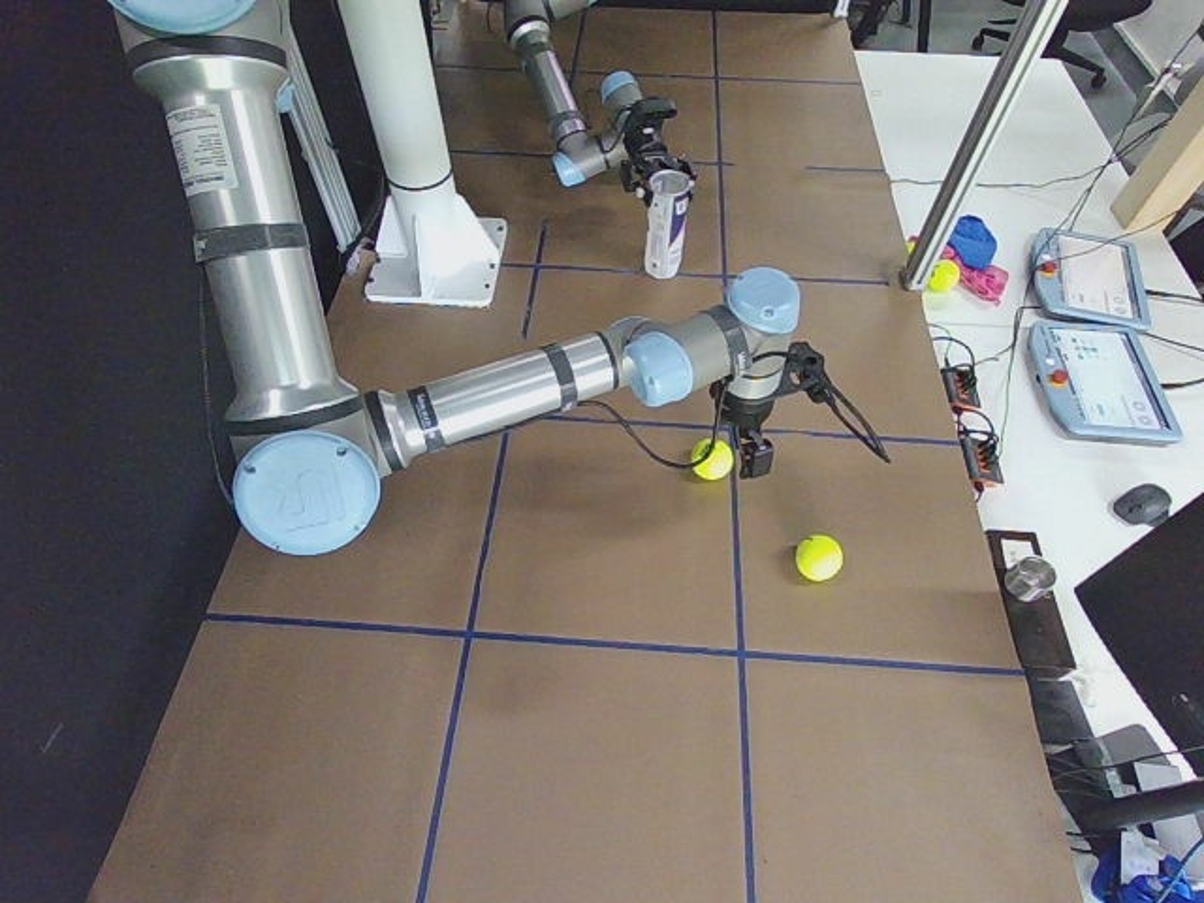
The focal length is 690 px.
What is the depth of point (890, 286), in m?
1.443
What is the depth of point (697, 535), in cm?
111.8
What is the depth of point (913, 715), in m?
0.955
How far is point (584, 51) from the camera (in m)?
2.003
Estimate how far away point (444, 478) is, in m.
1.176
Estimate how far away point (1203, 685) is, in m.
0.832
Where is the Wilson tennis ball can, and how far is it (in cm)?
(670, 189), 134.5 cm
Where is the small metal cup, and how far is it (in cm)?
(1033, 578), 108.1 cm
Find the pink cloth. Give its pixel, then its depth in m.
(990, 283), 1.577 m
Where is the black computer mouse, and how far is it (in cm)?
(1148, 505), 122.3 cm
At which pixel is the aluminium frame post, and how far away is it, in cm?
(1035, 32), 102.0 cm
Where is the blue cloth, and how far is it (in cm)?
(975, 243), 164.8 cm
